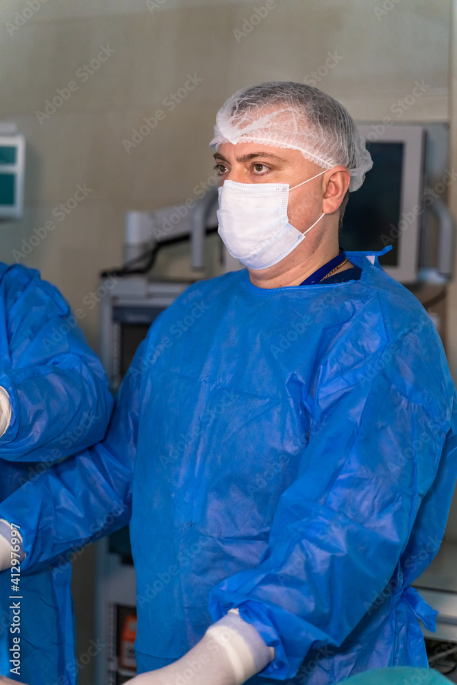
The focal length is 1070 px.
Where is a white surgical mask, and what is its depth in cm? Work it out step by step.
Pixel: (258, 221)
Endpoints: (240, 183), (276, 262)
Size in pixels = sqrt((276 - 240)^2 + (262 - 183)^2) = 87 px
True size: about 13.6 cm
Depth = focal length * true size / size in pixels = 1070 * 13.6 / 87 = 167.3 cm
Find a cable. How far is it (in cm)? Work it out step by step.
Pixel: (149, 256)
Endpoints: (101, 277), (216, 226)
Size in pixels = sqrt((216 - 101)^2 + (277 - 226)^2) = 126 px
True size: about 30.3 cm
Depth = focal length * true size / size in pixels = 1070 * 30.3 / 126 = 257.3 cm
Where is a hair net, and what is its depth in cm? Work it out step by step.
Pixel: (294, 125)
Endpoints: (225, 103), (368, 152)
Size in pixels = sqrt((368 - 225)^2 + (152 - 103)^2) = 151 px
True size: about 23.7 cm
Depth = focal length * true size / size in pixels = 1070 * 23.7 / 151 = 167.9 cm
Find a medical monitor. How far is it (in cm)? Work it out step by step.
Pixel: (389, 199)
Endpoints: (385, 270), (394, 125)
Size in pixels = sqrt((394 - 385)^2 + (270 - 125)^2) = 145 px
True size: about 31.7 cm
Depth = focal length * true size / size in pixels = 1070 * 31.7 / 145 = 233.9 cm
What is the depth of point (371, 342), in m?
1.550
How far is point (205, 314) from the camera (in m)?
1.779
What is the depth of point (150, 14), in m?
2.816
